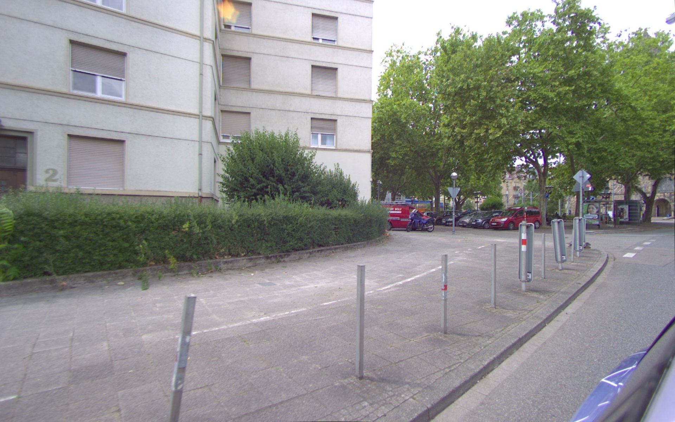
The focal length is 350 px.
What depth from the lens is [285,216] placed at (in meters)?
9.01

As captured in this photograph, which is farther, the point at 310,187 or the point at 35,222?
the point at 310,187

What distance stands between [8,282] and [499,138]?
2777cm

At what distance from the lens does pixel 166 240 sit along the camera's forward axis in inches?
269

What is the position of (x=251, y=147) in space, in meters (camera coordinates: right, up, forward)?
(-2.65, 1.87, 11.38)

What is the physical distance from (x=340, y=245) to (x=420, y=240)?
4794mm

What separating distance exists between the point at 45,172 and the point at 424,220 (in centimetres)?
1975

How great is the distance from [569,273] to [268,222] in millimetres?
6886

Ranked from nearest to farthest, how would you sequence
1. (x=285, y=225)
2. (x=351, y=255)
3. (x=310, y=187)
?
(x=285, y=225), (x=351, y=255), (x=310, y=187)

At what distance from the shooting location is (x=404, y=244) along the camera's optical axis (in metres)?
12.5

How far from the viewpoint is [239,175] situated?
10.9 metres

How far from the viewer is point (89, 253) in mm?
5938

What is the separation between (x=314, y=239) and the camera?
405 inches

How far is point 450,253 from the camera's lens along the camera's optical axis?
35.5ft

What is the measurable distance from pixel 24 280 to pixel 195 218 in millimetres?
2779

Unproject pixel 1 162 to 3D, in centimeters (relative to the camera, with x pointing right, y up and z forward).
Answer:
(-1019, 132, 1073)

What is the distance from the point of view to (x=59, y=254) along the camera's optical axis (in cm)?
565

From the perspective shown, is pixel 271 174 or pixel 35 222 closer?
pixel 35 222

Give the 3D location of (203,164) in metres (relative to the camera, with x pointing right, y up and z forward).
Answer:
(-5.16, 1.63, 13.88)

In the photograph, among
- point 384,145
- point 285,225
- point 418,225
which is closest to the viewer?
point 285,225

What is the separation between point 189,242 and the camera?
7044 mm

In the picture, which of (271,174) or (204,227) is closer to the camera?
(204,227)

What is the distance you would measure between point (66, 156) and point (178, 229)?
7335mm
